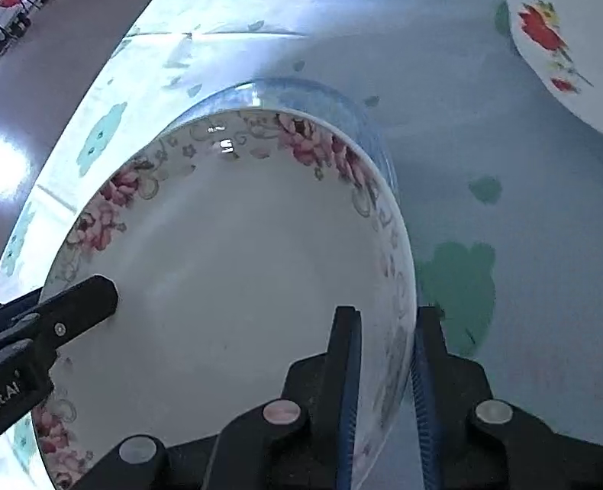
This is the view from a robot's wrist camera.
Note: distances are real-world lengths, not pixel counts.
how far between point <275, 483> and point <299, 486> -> 0.4 centimeters
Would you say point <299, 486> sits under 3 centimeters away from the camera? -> No
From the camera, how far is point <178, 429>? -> 16.8 centimeters
